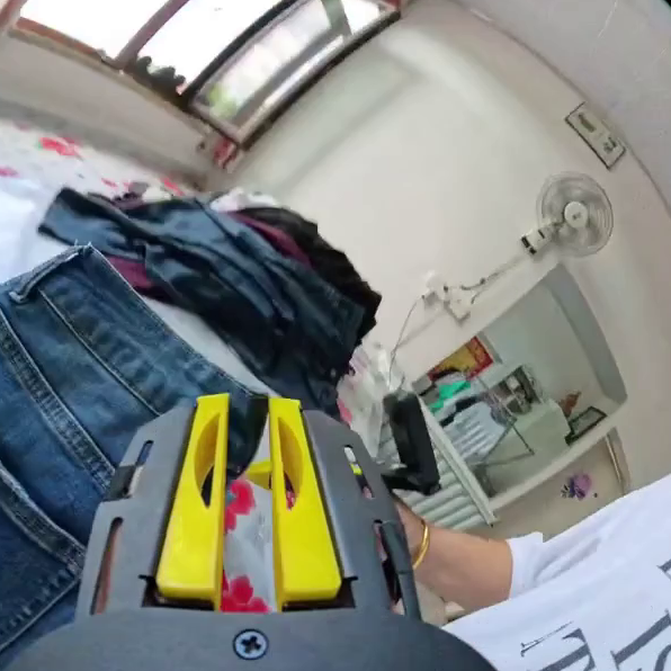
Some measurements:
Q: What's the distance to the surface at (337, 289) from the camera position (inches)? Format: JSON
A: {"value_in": 35.0}
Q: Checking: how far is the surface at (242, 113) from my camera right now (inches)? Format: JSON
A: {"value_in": 66.3}
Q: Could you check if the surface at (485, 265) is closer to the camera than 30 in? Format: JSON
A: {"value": false}
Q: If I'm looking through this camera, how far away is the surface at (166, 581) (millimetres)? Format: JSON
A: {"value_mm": 45}
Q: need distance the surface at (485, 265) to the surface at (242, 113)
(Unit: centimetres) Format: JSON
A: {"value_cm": 165.3}
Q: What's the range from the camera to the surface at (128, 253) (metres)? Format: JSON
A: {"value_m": 0.550}
